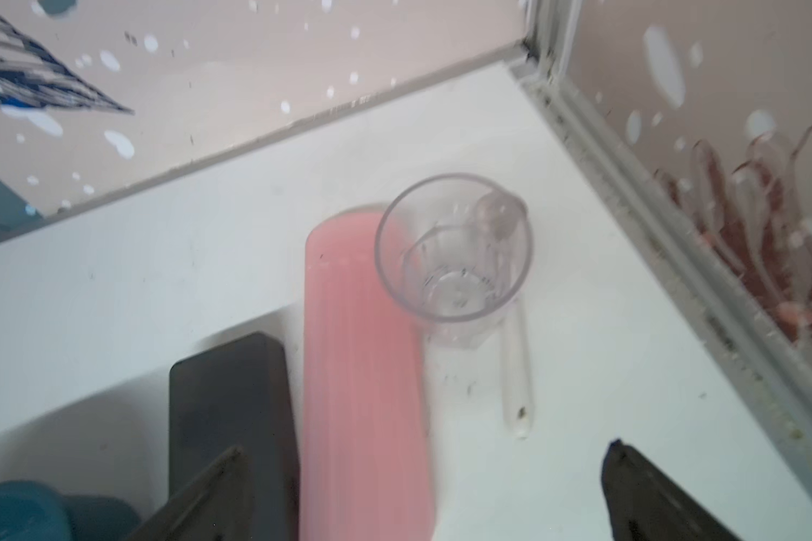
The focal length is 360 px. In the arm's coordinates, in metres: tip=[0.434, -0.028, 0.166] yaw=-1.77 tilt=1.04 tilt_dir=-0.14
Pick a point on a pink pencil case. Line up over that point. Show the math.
Pink pencil case: pixel (366, 482)
Spot straight below the gripper: (448, 492)
Offset right in the image ≈ -0.051 m
Offset up in the image ≈ 0.004 m
Image right, in the arm's axes = (cos(yaw), sin(yaw)) = (cos(-1.77), sin(-1.77)) = (-0.198, -0.980)
Image up, in the arm's axes = (-sin(yaw), cos(yaw)) = (0.980, -0.198)
Move = offset right · image right + offset up · image up = -0.051 · (-0.198, -0.980) + 0.004 · (0.980, -0.198) = (0.014, 0.049) m
Target = tip + move = (0.434, -0.028) + (0.014, 0.049) = (0.448, 0.021) m
Length of the move = √(0.014² + 0.049²) = 0.051 m
Lined up before moving (within 0.02 m)? 0.051 ≥ 0.02, so no
